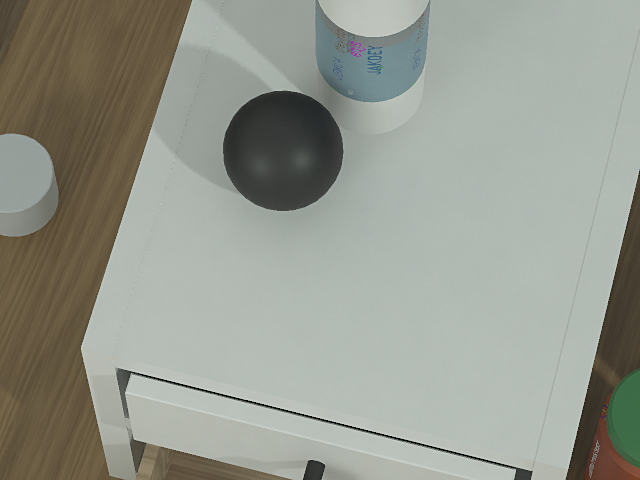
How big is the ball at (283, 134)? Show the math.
Physical span ≈ 6.3 cm
Edge pixels: (283, 91), (283, 210)
Span in the image = 210 − 91 = 119 px
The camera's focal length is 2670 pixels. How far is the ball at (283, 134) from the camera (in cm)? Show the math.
Distance = focal length × physical span ÷ span in the image = 2670 × 6.3 ÷ 119 = 141.4 cm
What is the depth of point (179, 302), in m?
1.437
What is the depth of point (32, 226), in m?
1.678
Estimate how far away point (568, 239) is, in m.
1.452
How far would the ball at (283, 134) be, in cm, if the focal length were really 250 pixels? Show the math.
Distance = focal length × physical span ÷ span in the image = 250 × 6.3 ÷ 119 = 13.2 cm
